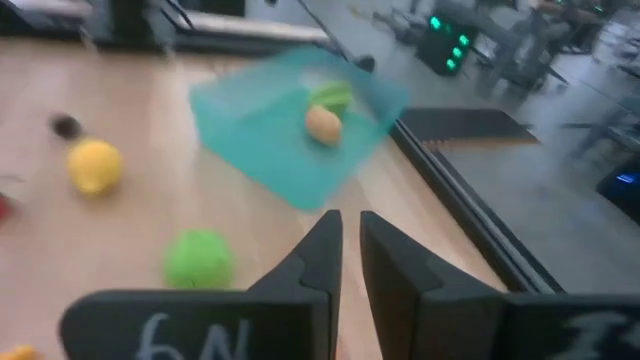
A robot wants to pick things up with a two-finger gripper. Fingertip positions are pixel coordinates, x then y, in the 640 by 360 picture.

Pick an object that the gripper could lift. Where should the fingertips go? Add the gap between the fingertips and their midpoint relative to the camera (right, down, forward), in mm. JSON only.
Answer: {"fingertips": [[300, 120], [340, 144]], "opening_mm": 69, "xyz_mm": [1, -61, 453]}

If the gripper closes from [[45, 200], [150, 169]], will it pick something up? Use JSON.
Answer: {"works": true}

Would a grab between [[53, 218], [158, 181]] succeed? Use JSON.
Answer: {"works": false, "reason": "slips"}

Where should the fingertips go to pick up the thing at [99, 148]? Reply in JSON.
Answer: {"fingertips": [[58, 186], [136, 171]]}

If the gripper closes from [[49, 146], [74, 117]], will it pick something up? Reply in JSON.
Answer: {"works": true}

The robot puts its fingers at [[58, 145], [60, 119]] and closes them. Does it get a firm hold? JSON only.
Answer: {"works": true}

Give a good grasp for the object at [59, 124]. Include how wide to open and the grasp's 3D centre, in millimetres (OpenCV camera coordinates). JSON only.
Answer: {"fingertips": [[40, 134], [90, 127]], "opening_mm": 45, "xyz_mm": [-273, -49, 348]}

